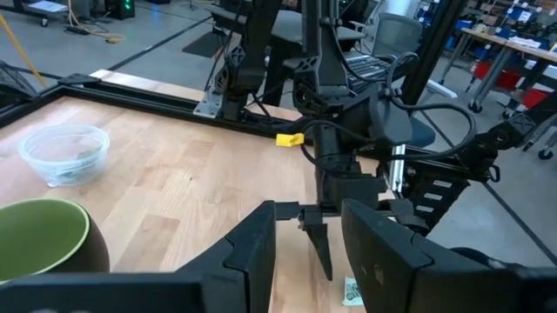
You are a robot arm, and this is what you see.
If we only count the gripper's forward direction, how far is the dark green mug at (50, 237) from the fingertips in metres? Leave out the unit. 0.124
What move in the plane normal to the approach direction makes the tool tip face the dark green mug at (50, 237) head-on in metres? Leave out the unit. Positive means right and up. [-0.227, -0.103]
